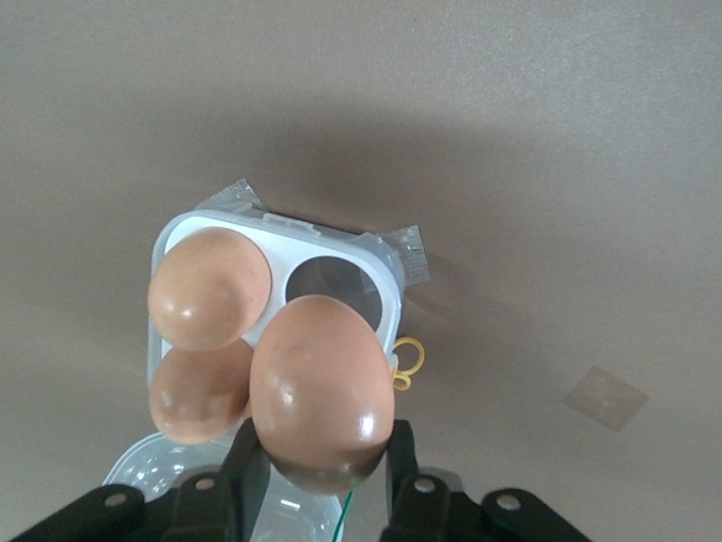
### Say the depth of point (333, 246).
0.182 m.

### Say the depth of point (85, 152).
0.223 m.

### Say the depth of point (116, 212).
0.230 m.

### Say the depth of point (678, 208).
0.182 m.

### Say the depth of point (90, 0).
0.202 m.

